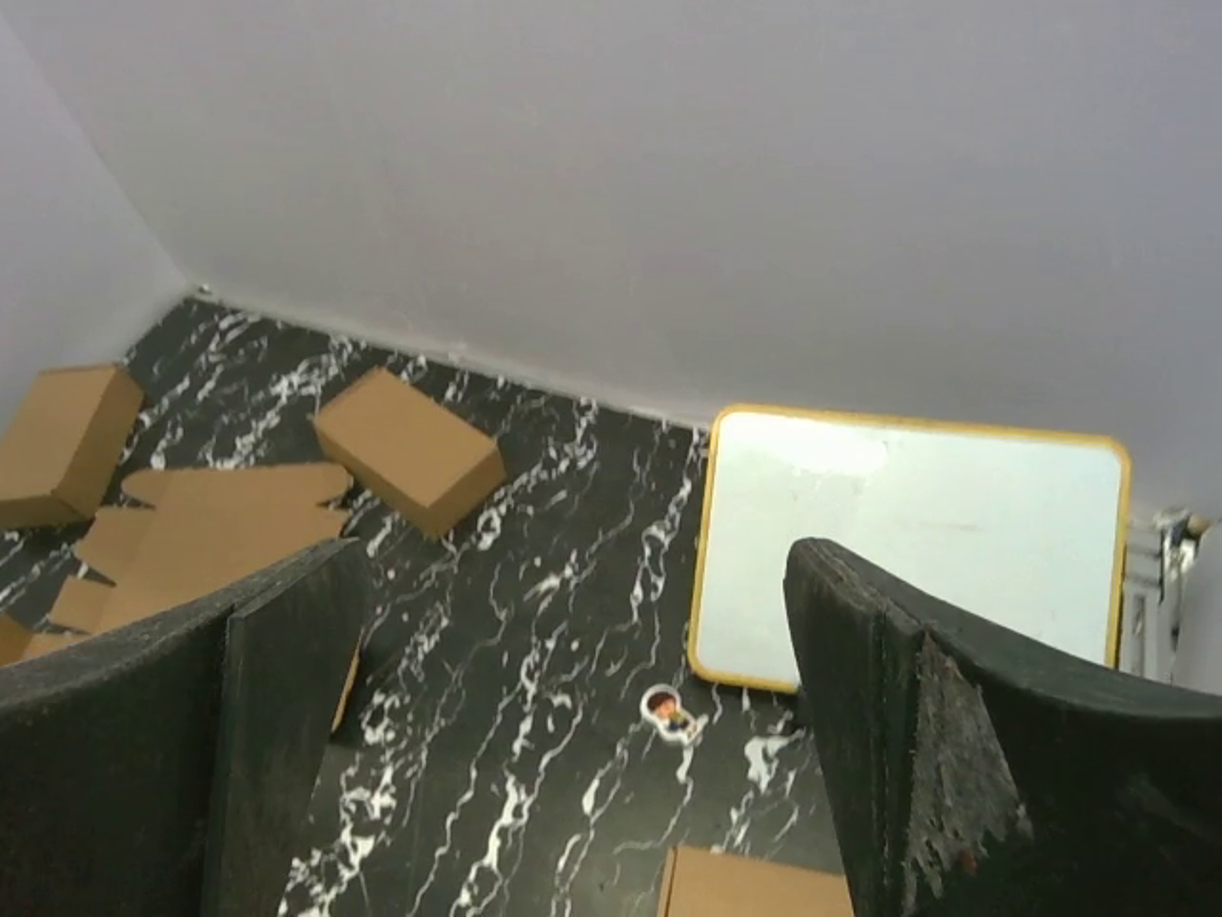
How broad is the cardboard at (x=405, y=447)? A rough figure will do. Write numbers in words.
four inches
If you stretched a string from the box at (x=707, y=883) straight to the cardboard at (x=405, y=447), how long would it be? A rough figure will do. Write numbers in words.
eighteen inches
